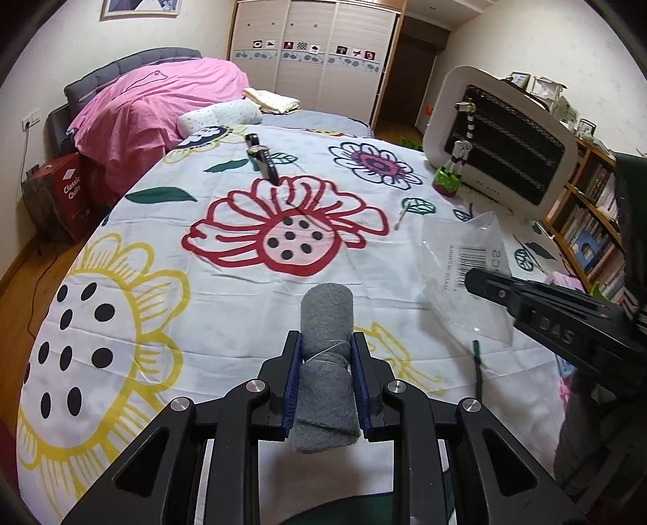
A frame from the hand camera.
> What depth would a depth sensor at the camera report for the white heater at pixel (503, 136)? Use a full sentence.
In this image, the depth of the white heater at pixel (503, 136) is roughly 0.333 m.
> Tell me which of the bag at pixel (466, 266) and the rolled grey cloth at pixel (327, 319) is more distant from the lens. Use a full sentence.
Of the bag at pixel (466, 266) and the rolled grey cloth at pixel (327, 319), the more remote from the camera is the bag.
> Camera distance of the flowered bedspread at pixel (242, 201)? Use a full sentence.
The camera's distance to the flowered bedspread at pixel (242, 201) comes out to 0.250 m.
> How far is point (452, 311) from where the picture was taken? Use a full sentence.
Measured from the camera, point (452, 311) is 0.186 m away.
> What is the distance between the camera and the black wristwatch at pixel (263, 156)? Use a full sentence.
The range from the camera to the black wristwatch at pixel (263, 156) is 0.329 m.
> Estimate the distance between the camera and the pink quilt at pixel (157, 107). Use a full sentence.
The camera sees the pink quilt at pixel (157, 107) at a depth of 0.896 m.
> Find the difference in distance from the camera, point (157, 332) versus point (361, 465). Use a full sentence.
The difference in camera distance, point (157, 332) minus point (361, 465), is 0.033 m.
